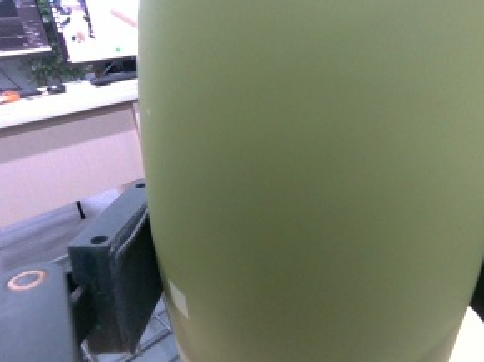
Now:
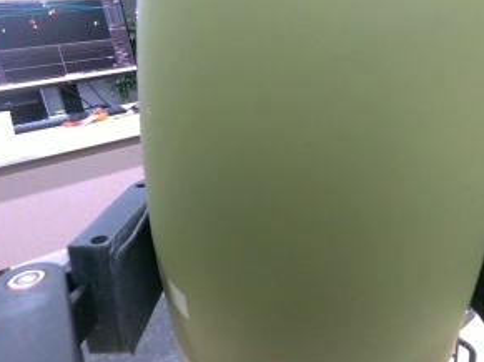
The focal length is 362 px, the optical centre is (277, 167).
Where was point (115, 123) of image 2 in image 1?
[28, 104]
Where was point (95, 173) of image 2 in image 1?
[8, 156]
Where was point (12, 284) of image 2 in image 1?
on the gripper
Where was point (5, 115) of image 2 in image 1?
out of view
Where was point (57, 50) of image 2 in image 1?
out of view
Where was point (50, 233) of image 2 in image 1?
out of view
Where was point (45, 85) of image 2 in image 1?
out of view
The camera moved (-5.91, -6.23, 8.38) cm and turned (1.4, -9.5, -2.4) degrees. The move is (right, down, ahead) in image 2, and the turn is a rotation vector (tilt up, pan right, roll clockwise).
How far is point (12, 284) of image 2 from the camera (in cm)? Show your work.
In image 1: it moves with the camera, so can't triangulate
Depth ~ 6.2 cm
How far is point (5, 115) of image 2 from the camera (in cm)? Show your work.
In image 1: out of view, so can't triangulate
Depth ~ 118.8 cm
